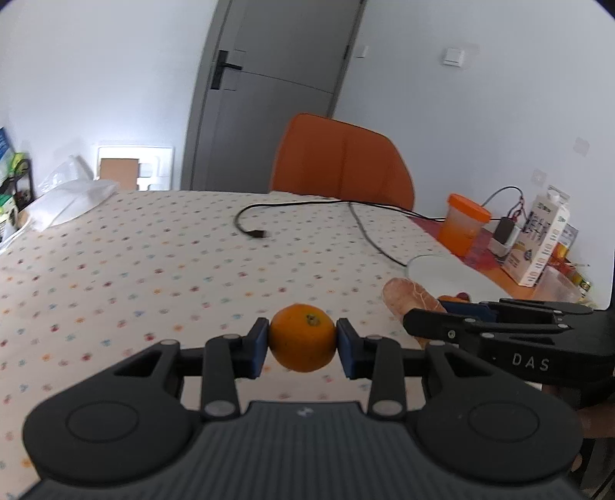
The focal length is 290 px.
the orange chair at (342, 162) range from camera (metres): 0.814
the point at (321, 294) depth (metres): 0.308
depth of the table at (154, 250) (metres): 0.293
depth at the carton at (544, 240) (metres): 0.448
range to the point at (237, 249) (metres): 0.343
nearest to cam (the orange-lidded cup at (463, 225)|the point at (231, 286)): point at (231, 286)
the point at (233, 117) camera distance (metres): 1.483
range offset the point at (187, 139) behind the point at (159, 364) (metres): 1.358
